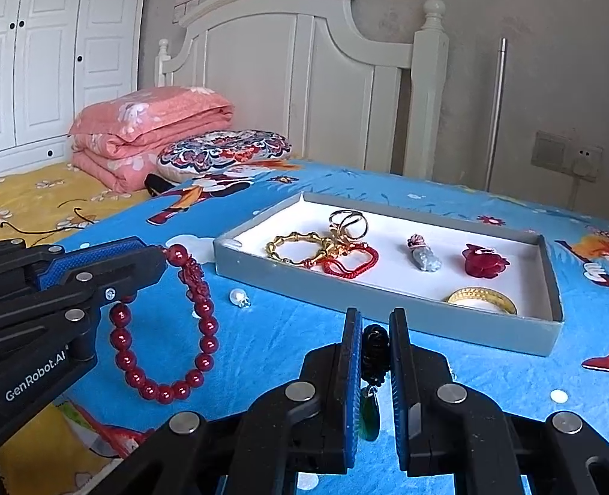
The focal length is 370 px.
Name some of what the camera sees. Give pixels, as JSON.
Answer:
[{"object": "dark red bead bracelet", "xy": [164, 314]}]

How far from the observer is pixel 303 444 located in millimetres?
65

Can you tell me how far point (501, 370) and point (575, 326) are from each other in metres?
0.101

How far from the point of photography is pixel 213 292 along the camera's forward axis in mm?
311

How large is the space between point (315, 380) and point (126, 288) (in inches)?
4.11

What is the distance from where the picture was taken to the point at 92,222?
2.811 ft

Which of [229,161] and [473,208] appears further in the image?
[229,161]

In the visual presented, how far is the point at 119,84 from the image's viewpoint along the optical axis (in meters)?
1.956

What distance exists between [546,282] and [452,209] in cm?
23.7

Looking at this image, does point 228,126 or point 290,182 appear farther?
point 228,126

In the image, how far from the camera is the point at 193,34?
1.444 m

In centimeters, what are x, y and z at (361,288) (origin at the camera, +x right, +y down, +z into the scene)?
(4.0, 2.9, 26.3)

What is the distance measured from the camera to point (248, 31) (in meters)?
1.208

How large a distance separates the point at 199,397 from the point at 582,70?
94.2 cm

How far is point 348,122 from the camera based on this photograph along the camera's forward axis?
1.044 meters

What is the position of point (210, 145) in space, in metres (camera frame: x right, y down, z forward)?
(-0.248, -0.257, 0.913)

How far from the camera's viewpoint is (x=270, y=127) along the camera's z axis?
1.266m

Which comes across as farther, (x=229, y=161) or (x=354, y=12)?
(x=354, y=12)
